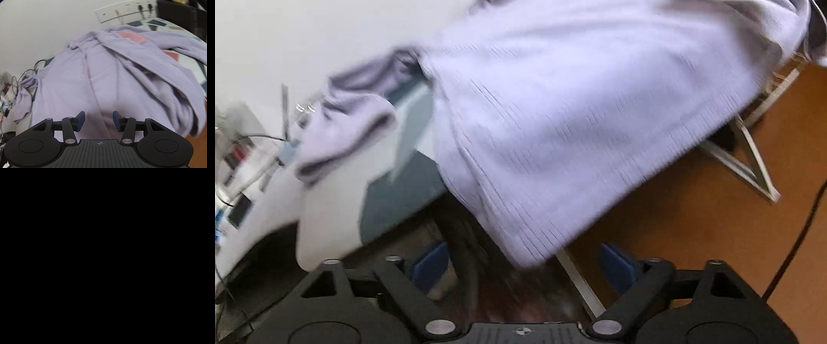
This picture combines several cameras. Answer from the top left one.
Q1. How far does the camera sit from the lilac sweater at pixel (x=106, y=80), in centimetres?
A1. 26.3 cm

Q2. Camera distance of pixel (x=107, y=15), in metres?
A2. 0.452 m

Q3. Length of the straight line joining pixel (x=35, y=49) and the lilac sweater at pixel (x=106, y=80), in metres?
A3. 0.576 m

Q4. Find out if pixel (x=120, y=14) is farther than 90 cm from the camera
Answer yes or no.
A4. no

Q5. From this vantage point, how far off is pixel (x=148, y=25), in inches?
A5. 16.1 in

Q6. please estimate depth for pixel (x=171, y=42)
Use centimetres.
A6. 23.0 cm

